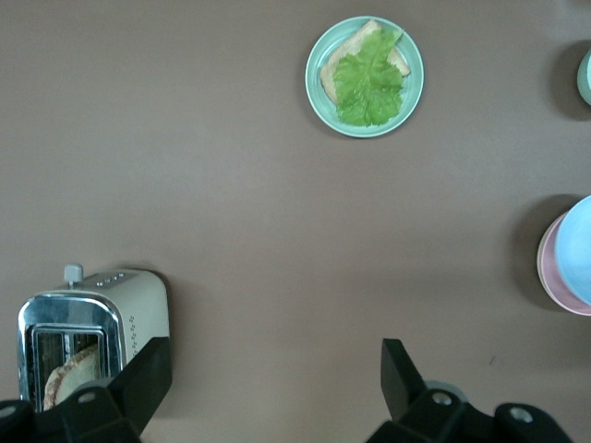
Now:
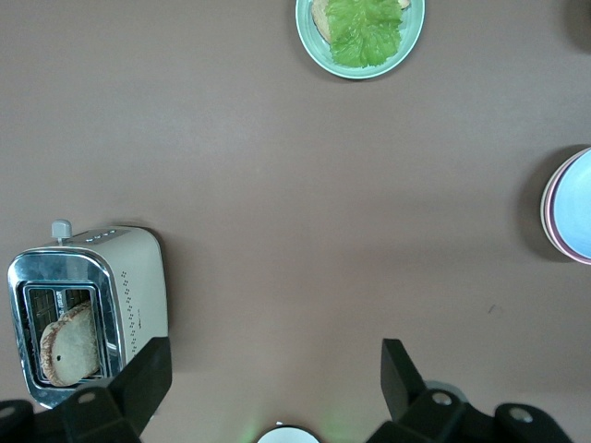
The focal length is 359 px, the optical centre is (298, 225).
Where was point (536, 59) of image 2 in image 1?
[526, 123]
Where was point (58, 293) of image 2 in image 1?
[66, 337]
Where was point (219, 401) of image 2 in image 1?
out of view
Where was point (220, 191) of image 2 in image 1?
[227, 237]
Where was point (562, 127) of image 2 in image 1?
[553, 185]
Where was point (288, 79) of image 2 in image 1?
[296, 135]
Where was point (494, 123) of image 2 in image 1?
[490, 180]
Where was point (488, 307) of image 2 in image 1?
[488, 358]
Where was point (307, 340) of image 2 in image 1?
[308, 388]
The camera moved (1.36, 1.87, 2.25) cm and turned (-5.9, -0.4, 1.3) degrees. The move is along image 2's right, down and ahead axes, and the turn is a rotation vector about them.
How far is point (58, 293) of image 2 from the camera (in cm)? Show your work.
Match in image 1: (66, 337)
Lens distortion: small
Corrected for the turn = (66, 337) rotated by (5.9, 0.4, -1.3) degrees = (78, 302)
Disparity in x = 78 - 58 = 20 px
Pixels from centre = 78 - 298 = -220 px
Depth = (focal length * move right - pixels from centre * move ahead) / disparity = (359 * 1.36 - (-220) * 2.25) / 20 = (488.24 - (-495)) / 20 = 983.24 / 20 = 49.2 cm
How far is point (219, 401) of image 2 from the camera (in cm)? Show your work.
Match in image 1: out of view, so can't triangulate
Estimated depth ~ 71.4 cm
